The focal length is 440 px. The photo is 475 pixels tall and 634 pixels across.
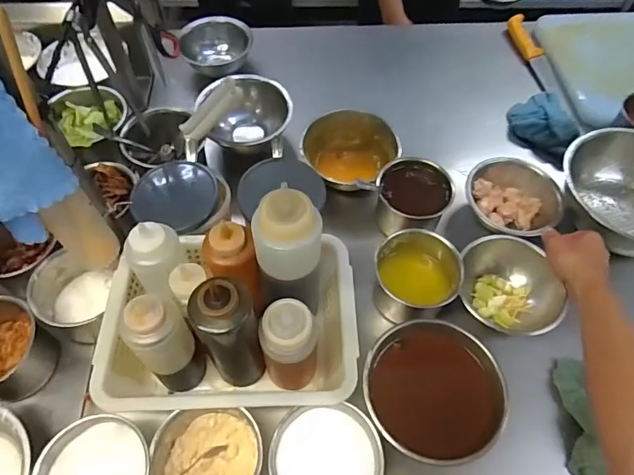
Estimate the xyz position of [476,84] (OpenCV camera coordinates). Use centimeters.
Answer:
(37.3, -35.7, 103.9)

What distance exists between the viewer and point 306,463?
503 mm

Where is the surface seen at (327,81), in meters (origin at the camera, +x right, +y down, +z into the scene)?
(0.028, -0.411, 1.166)

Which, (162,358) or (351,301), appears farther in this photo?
(351,301)

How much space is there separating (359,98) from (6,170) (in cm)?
89.1

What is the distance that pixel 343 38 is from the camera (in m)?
1.142

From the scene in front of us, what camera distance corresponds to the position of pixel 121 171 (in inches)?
27.73

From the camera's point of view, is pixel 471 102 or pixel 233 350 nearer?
pixel 233 350

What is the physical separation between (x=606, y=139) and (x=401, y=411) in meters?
0.541

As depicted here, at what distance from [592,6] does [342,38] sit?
5.952 feet

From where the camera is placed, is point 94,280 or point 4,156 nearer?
point 4,156

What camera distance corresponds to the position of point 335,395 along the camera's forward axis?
0.519 meters

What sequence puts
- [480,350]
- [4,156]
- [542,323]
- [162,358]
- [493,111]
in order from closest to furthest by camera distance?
[4,156] → [162,358] → [480,350] → [542,323] → [493,111]

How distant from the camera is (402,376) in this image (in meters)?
0.611

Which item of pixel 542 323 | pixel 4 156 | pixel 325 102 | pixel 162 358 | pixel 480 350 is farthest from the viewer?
pixel 325 102

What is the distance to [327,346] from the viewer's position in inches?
23.94

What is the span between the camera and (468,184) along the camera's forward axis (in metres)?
0.734

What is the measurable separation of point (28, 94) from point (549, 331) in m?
0.688

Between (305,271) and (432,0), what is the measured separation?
1266mm

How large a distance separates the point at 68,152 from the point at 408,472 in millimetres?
558

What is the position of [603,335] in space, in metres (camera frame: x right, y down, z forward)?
(0.285, 0.097, 0.442)

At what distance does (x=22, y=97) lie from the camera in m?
0.396

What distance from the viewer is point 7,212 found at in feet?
1.465
